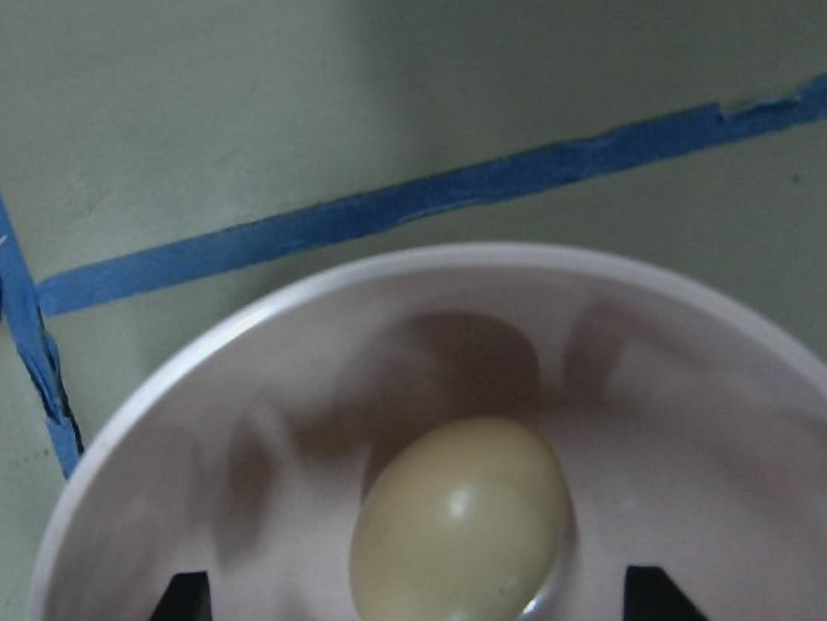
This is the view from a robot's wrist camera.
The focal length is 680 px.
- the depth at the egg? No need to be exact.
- 0.14 metres
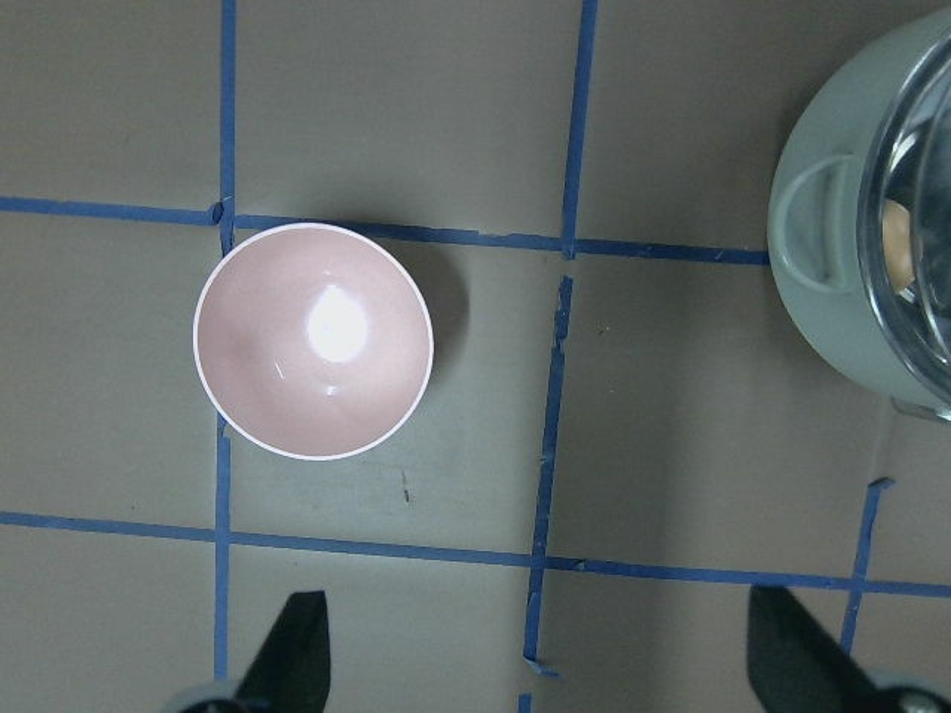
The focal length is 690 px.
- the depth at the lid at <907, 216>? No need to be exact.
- 0.40 metres
